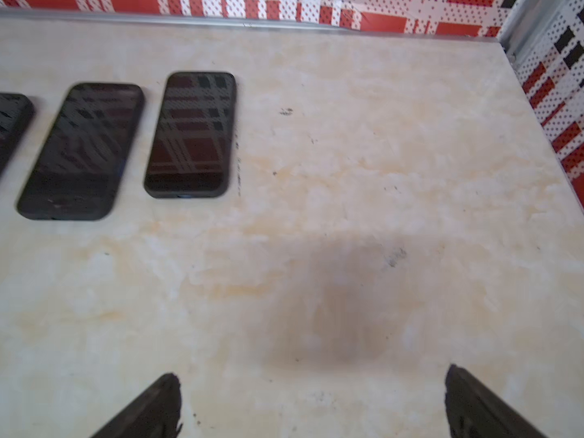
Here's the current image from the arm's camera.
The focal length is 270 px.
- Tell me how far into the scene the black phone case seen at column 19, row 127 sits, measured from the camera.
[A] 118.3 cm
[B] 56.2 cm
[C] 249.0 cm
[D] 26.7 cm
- D
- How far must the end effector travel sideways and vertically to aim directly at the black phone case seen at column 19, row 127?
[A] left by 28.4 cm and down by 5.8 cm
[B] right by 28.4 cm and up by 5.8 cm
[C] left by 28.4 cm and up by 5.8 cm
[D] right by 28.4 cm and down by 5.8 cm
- C
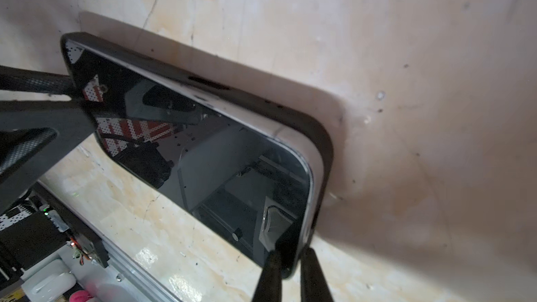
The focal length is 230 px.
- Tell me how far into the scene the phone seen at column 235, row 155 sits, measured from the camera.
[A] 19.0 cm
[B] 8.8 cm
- B
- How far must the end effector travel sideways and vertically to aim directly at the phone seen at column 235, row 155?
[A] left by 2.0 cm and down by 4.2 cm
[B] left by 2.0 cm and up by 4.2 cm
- B
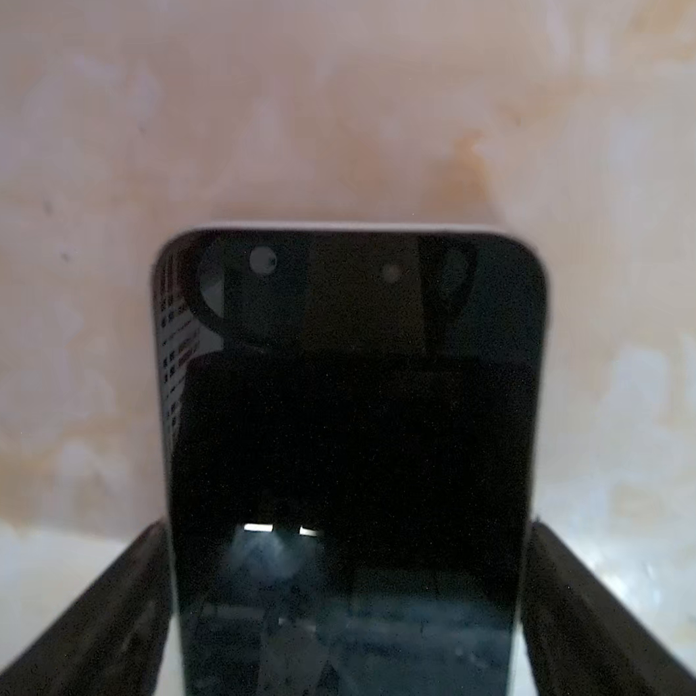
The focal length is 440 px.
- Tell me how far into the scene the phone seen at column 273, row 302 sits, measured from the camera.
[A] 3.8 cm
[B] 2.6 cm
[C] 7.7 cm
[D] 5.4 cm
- C
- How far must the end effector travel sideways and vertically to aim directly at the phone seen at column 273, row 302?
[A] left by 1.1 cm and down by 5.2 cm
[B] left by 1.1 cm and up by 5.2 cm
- B
